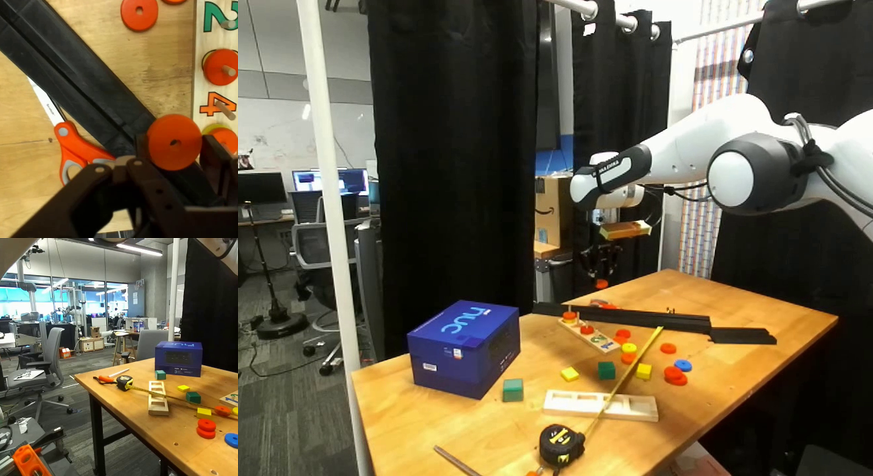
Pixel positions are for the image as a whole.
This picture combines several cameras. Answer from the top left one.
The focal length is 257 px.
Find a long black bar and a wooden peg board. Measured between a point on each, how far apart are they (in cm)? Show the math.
Long black bar: pixel (72, 60), depth ≈ 25.4 cm
Wooden peg board: pixel (216, 37), depth ≈ 25.7 cm
Gap across the image ≈ 14.6 cm
Depth gap = 25.7 - 25.4 = 0.3 cm
Distance = sqrt(gap across the image^2 + depth gap^2) = sqrt(14.6^2 + 0.3^2) = 14.6 cm
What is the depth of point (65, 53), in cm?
25.1
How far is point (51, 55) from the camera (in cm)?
25.1
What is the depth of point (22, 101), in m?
0.29
